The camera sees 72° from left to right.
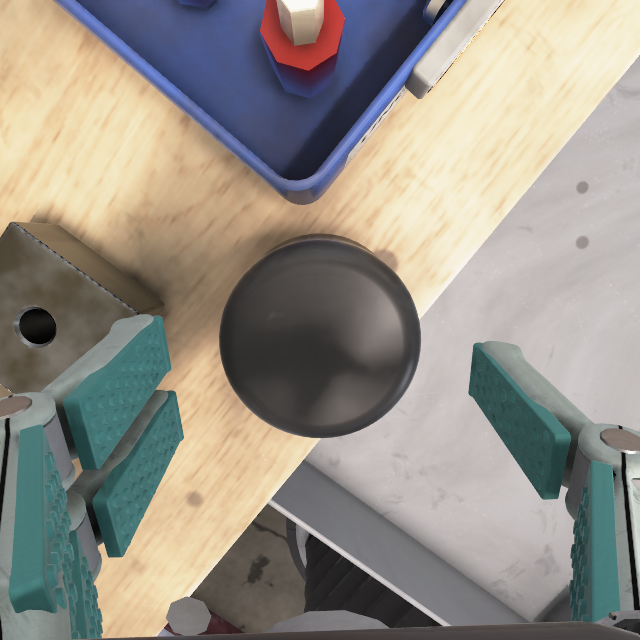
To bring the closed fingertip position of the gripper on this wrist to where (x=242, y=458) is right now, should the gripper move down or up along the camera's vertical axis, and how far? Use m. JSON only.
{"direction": "down", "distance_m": 0.049}

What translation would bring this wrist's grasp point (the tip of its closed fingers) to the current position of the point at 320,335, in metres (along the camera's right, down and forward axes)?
(-0.001, -0.016, 0.010)

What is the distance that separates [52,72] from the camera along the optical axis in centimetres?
18.9

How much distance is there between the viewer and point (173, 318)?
207 mm

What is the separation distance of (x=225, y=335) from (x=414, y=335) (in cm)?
6.2

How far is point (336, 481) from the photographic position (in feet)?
1.273

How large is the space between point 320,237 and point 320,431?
72 millimetres

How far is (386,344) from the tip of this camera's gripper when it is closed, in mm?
27

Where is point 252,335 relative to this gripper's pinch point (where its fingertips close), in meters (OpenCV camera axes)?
(-0.023, -0.016, 0.010)

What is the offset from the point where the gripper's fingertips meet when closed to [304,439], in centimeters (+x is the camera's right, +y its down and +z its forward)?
(-0.9, 3.9, 8.7)

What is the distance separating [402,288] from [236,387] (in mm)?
64

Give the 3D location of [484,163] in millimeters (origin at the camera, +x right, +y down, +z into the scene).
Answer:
(74, -70, 196)

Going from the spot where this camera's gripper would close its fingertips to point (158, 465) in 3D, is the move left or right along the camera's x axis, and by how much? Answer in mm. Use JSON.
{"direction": "left", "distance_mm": 48}

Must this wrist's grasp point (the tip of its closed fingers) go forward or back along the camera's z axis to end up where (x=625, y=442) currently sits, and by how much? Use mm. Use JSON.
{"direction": "back", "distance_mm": 43}

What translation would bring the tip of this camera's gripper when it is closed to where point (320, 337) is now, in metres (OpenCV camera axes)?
(-0.001, -0.015, 0.010)

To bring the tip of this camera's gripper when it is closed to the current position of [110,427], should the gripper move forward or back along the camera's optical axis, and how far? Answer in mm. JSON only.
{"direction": "back", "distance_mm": 32}

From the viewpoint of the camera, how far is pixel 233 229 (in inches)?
7.88

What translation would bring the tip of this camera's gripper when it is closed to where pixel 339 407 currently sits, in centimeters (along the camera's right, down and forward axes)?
(0.6, 0.8, 1.5)

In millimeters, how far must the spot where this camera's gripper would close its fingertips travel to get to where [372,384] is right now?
21

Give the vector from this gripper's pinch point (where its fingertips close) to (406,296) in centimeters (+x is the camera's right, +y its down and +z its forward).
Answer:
(2.7, -2.8, 1.1)
